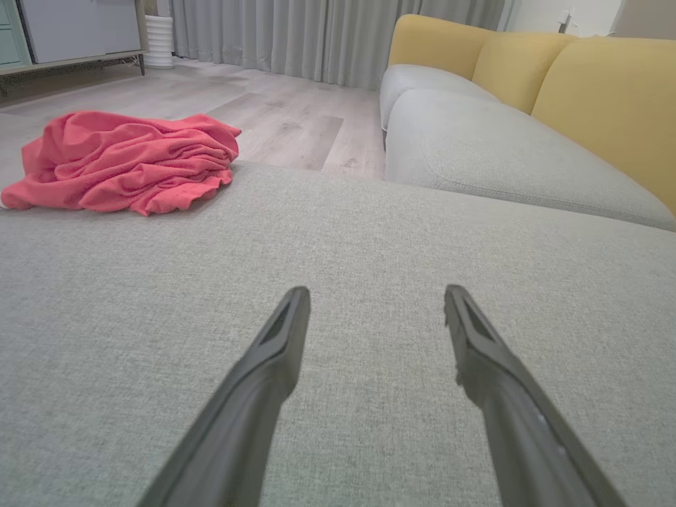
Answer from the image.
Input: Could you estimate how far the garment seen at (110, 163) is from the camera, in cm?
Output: Estimated at 28.6 cm.
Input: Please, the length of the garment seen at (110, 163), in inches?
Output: Roughly 7.5 in.
